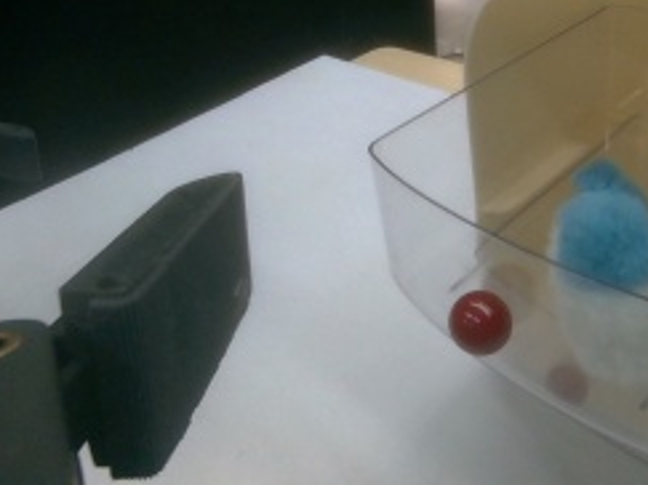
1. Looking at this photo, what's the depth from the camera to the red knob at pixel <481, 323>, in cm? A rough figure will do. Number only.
15
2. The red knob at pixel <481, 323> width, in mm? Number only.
16
